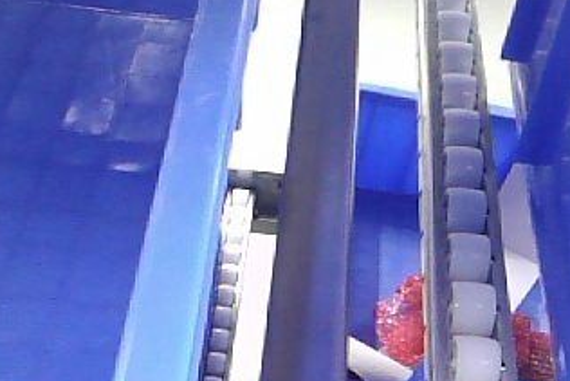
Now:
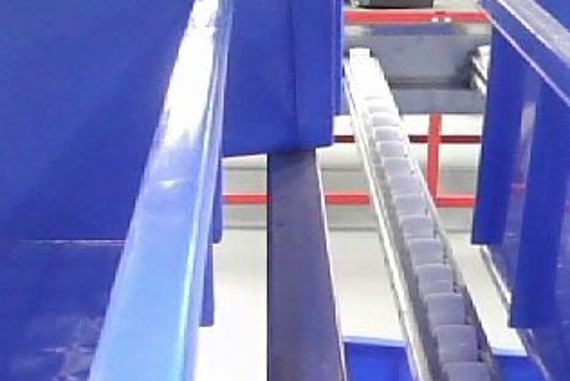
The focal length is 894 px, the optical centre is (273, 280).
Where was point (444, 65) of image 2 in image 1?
out of view
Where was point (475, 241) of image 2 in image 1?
[506, 52]
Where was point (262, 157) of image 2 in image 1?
out of view
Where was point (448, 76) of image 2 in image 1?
out of view
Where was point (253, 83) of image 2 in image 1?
out of view
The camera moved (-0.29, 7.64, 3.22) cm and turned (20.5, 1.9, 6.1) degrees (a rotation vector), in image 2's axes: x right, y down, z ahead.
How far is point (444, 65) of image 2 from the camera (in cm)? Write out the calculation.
Match in image 1: out of view, so can't triangulate
Estimated depth ≈ 116.8 cm
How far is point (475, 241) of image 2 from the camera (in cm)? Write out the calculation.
Match in image 1: (506, 52)
Lens distortion: small
Without the rotation = (506, 52) rotated by (-20.5, -1.9, -6.1) degrees = (460, 356)
Parallax in y = 356 - 241 = 115 px
Pixels from centre = 356 - 280 = 76 px
Depth = (focal length · move down - pixels from centre · move ahead) / parallax = (894 · 7.64 - 76 · 3.22) / 115 = (6830.16 - 244.72) / 115 = 6585.44 / 115 = 57.3 cm
